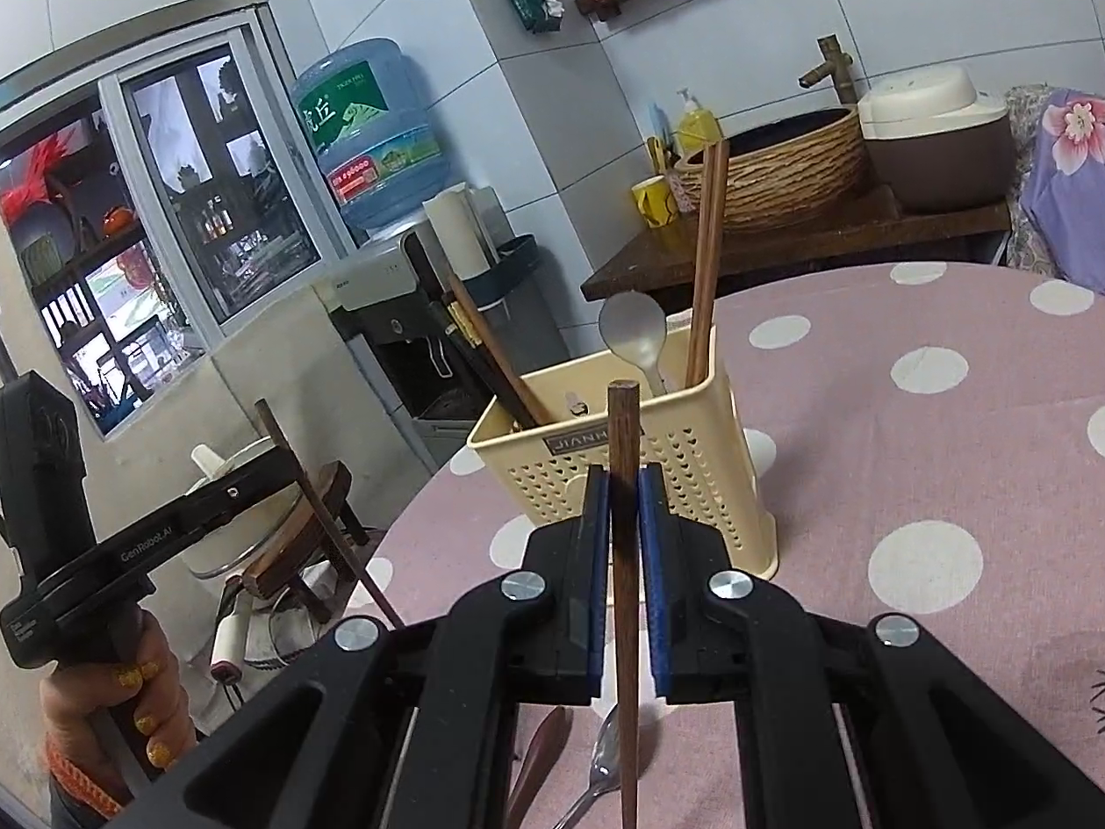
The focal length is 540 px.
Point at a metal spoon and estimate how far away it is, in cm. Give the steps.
Position in the image: (632, 324)
Opposite edges: (605, 343), (665, 343)
Size in pixels = 665 − 605 = 60 px
Real size ≈ 3.3 cm
Depth = focal length × real size ÷ size in pixels = 540 × 3.3 ÷ 60 = 29.7 cm
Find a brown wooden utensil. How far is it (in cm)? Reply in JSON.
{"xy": [539, 760], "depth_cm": 23.5}
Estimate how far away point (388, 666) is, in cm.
6.1
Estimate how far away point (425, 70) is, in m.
1.022
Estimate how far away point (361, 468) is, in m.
1.126
